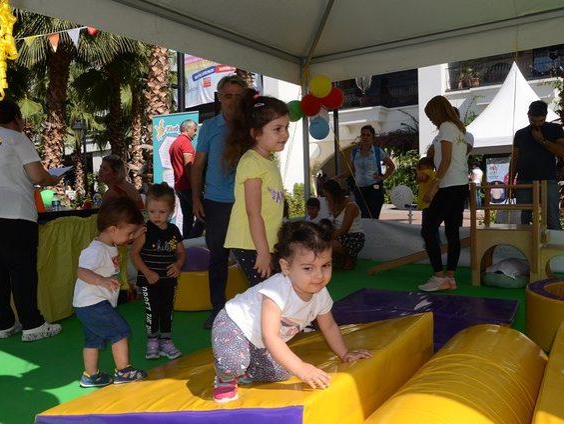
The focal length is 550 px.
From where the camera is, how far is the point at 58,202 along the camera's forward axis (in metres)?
7.17

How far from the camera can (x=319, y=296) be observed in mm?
2237

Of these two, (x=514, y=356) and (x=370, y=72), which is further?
(x=370, y=72)

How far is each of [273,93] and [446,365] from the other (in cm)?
1938

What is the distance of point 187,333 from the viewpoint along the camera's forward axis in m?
3.87

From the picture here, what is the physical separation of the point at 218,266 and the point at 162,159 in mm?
5756

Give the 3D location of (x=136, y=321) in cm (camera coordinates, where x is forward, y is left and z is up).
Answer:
(426, 114, -86)

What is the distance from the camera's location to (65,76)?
13621 mm

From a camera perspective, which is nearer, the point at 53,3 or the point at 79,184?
the point at 53,3

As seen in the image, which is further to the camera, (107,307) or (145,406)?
(107,307)

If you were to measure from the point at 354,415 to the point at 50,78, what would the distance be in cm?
1373

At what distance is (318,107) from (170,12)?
2.08 metres

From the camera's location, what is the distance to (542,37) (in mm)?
4902

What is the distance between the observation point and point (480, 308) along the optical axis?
3991 millimetres

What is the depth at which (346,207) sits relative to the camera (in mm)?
6053

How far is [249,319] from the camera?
2093 mm

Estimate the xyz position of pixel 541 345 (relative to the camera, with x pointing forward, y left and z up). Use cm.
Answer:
(324, -152, -78)

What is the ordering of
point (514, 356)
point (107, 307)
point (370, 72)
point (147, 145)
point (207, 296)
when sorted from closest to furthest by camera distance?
point (514, 356), point (107, 307), point (207, 296), point (370, 72), point (147, 145)

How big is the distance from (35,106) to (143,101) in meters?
3.12

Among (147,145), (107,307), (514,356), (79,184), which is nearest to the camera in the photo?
(514,356)

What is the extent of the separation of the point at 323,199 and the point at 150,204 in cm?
450

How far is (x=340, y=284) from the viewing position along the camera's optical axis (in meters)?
5.51

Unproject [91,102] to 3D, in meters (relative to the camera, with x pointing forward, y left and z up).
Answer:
(14.40, 5.05, 2.90)
